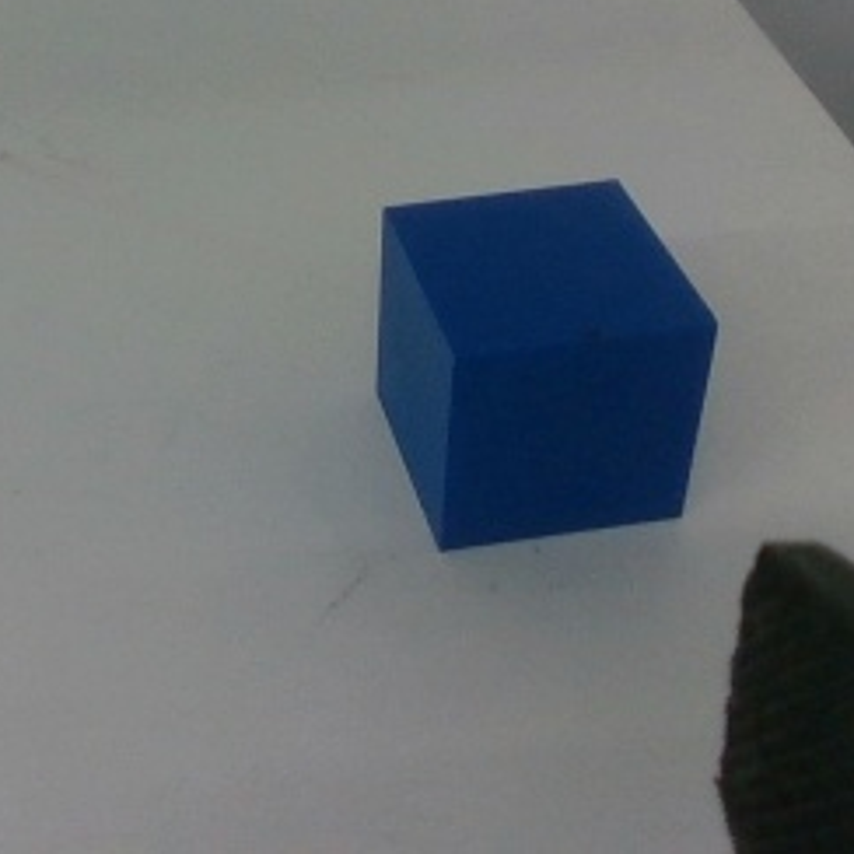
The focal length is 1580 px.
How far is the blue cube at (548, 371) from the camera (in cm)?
31.8
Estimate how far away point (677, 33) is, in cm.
49.4
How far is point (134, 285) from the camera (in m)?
0.39
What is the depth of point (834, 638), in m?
0.10
